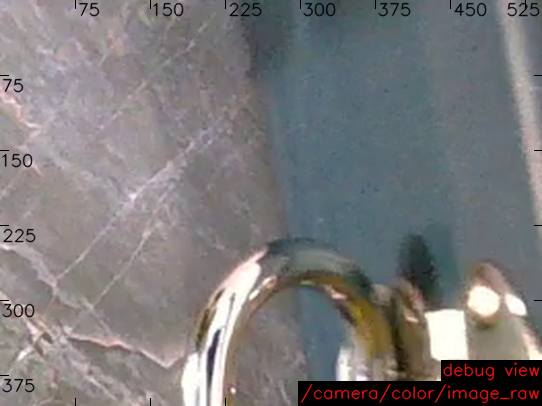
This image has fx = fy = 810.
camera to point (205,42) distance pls 132mm
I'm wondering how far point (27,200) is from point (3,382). 27mm
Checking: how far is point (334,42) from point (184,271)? 45mm
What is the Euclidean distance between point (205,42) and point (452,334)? 74mm
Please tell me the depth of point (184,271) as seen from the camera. 125mm
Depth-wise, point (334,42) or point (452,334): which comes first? Point (452,334)
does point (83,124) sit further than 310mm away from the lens Nope
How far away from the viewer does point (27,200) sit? 121mm
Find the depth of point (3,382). 115mm
